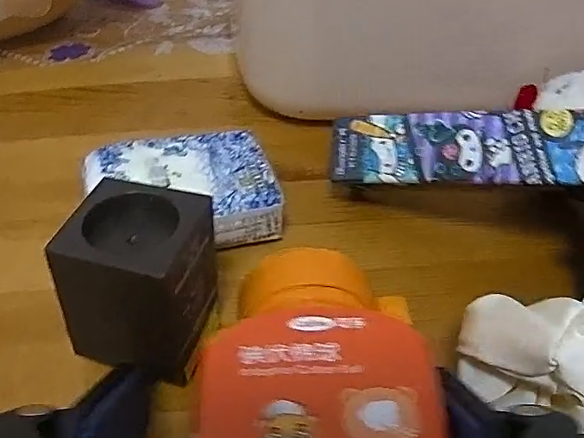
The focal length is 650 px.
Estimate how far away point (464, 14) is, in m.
0.238
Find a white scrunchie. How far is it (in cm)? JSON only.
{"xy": [579, 351], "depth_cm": 13.4}
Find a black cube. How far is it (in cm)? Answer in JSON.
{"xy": [135, 286], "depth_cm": 14.6}
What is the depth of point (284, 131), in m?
0.277
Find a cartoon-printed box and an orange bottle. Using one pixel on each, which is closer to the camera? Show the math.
Cartoon-printed box: pixel (570, 153), depth ≈ 18.7 cm
Orange bottle: pixel (320, 394), depth ≈ 11.7 cm
Comparison: 11.7 < 18.7
Answer: orange bottle
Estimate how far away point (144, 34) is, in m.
0.364
